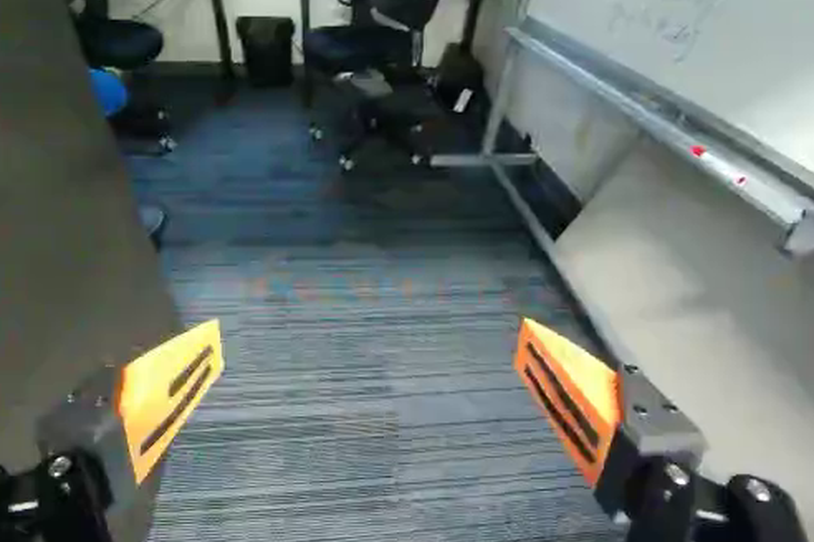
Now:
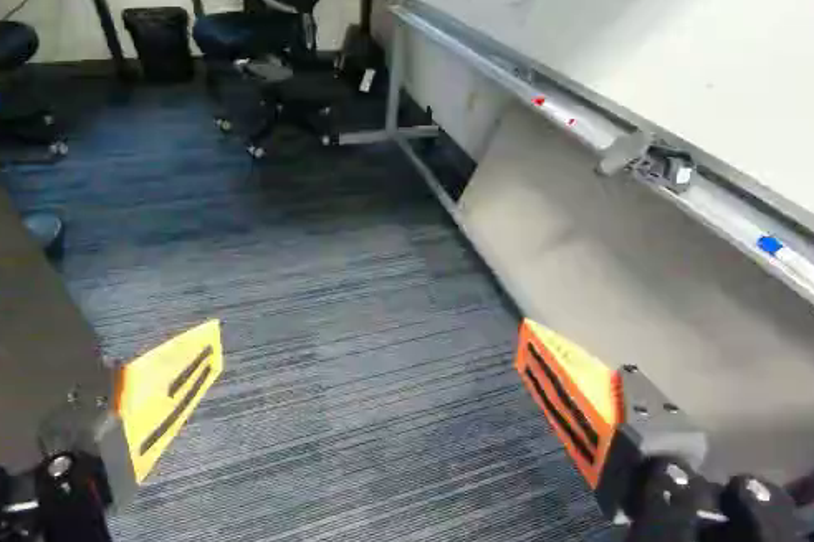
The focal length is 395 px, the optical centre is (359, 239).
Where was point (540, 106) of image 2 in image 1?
[699, 157]
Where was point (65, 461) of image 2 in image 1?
on the gripper
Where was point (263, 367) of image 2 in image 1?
[333, 392]
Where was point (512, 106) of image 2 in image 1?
[636, 147]
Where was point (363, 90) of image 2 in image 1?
[457, 110]
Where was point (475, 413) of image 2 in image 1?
[564, 490]
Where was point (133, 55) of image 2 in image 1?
[241, 60]
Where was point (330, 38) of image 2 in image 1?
[431, 56]
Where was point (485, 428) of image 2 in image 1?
[573, 511]
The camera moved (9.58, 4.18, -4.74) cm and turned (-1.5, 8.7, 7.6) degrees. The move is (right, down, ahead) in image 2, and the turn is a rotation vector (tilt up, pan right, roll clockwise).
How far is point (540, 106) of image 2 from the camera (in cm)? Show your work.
Same point in image 1: (699, 157)
Lens distortion: small
Without the rotation = (699, 157) rotated by (1.5, -8.7, -7.6) degrees = (595, 119)
Shift in x = 595 − 540 = 55 px
Pixels from centre = 595 − 359 = 236 px
Depth = (focal length × move right − pixels from centre × move ahead) / shift = (395 × 9.58 − 236 × (-4.74)) / 55 = (3784.1 − (-1118.64)) / 55 = 4902.74 / 55 = 89.1 cm
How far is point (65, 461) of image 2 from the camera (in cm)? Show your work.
Same point in image 1: it moves with the camera, so can't triangulate
Depth by eye ≈ 10.2 cm
